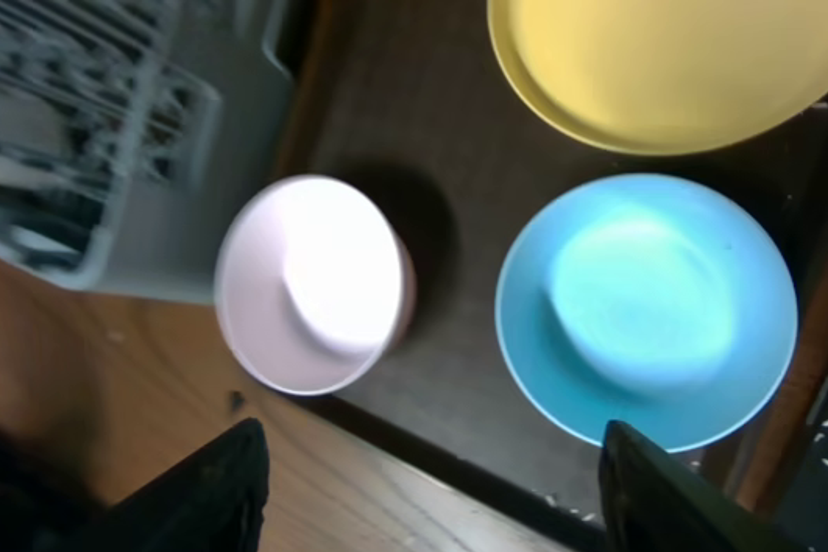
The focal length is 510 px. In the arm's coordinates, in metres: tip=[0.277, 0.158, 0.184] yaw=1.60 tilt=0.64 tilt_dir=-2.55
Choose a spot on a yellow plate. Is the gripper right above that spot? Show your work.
Yellow plate: pixel (658, 77)
Where the gripper would land: (550, 386)
Error right in the image ~ 0.055 m
Error up in the image ~ 0.156 m
Image right, in the arm's axes = (cos(yaw), sin(yaw)) = (cos(1.60), sin(1.60)) = (-0.029, 1.000)
Image up, in the arm's axes = (-sin(yaw), cos(yaw)) = (-1.000, -0.029)
Move = error right * image right + error up * image up = 0.055 * (-0.029, 1.000) + 0.156 * (-1.000, -0.029) = (-0.158, 0.050) m
Target = tip + move = (0.277, 0.158) + (-0.158, 0.050) = (0.119, 0.208) m
Distance to move = sqrt((-0.158)**2 + 0.050**2) = 0.166 m
Lined up (within 0.02 m)? 0.166 >= 0.02, so no
